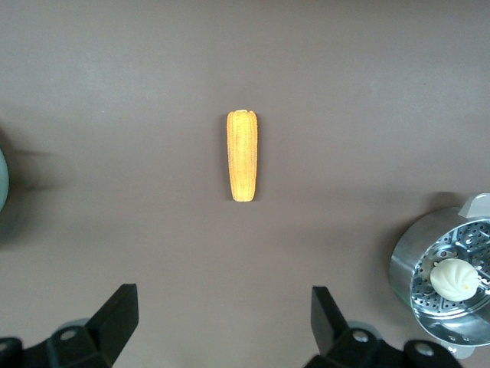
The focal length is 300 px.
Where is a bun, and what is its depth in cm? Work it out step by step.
Pixel: (454, 278)
Edge pixels: (442, 296), (468, 263)
Span in the image = sqrt((468 - 442)^2 + (296 - 263)^2) = 42 px
True span: about 7.9 cm
Distance from the camera = focal length * true span / span in the image = 300 * 7.9 / 42 = 56.4 cm
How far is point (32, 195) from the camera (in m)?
0.545
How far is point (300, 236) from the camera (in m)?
0.566
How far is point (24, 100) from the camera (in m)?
0.510
